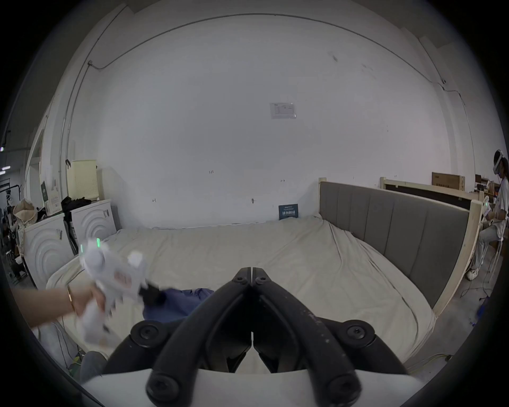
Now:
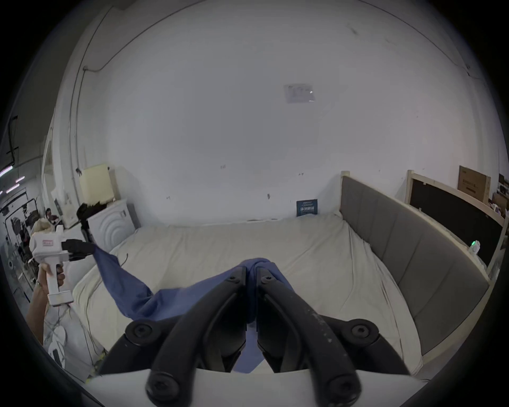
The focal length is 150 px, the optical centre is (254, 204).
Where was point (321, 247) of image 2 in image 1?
[305, 238]
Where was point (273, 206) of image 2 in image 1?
[257, 210]
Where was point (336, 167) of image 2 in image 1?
[314, 174]
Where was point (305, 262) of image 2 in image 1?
[292, 249]
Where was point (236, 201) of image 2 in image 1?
[221, 205]
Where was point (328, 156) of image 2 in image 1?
[307, 165]
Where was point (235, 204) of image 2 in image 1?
[220, 208]
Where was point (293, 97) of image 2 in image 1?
[277, 113]
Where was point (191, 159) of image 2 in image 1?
[181, 163]
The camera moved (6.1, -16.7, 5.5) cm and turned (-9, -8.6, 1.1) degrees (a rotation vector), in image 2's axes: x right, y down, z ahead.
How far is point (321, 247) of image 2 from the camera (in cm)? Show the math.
Match in image 1: (305, 238)
Lens distortion: too large to triangulate
Estimated depth ≈ 74.0 cm
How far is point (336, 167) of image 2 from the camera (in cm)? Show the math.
Match in image 1: (314, 174)
Lens distortion: too large to triangulate
Estimated depth ≈ 105.9 cm
